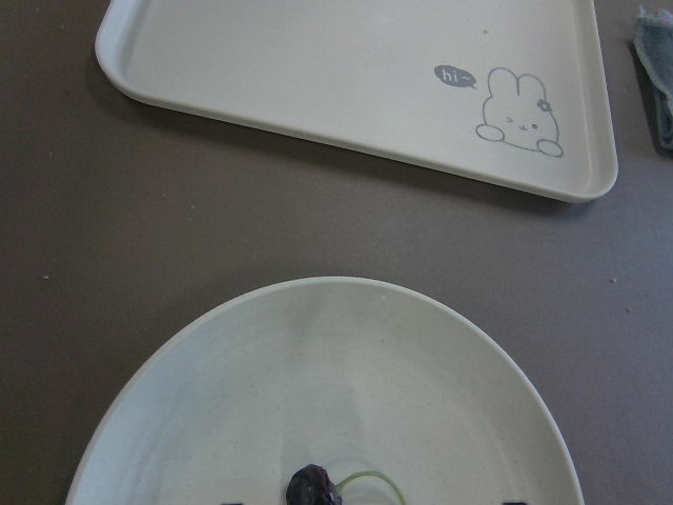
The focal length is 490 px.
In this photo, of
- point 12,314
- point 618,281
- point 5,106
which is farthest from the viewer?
point 618,281

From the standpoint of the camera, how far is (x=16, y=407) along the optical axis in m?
0.194

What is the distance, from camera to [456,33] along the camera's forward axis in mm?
331

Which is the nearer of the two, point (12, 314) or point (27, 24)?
point (12, 314)

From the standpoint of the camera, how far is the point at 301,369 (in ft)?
0.719

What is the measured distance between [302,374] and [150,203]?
11.0 cm

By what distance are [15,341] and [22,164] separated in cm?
8.5

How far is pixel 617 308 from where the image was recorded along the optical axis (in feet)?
0.911

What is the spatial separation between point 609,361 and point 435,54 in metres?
0.213

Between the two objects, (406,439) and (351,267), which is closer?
(406,439)

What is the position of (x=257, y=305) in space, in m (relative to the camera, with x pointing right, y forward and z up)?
(-0.033, 0.205, -0.021)

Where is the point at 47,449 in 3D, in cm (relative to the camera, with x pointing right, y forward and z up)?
(-11.3, 19.1, -7.6)

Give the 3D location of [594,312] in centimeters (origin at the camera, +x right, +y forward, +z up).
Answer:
(14.4, 27.3, -3.2)

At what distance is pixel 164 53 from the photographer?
0.271 metres

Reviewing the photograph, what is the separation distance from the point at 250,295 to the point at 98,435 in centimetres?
7.4

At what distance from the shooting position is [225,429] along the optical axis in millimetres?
203

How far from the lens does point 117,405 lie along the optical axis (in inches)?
6.93

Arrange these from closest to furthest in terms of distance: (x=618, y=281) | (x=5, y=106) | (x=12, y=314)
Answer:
(x=12, y=314) → (x=5, y=106) → (x=618, y=281)

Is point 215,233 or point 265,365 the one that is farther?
point 215,233

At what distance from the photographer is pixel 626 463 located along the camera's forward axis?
0.800 feet

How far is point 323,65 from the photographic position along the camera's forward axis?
0.963 feet

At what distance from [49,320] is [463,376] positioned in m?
0.184

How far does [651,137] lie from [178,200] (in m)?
0.317
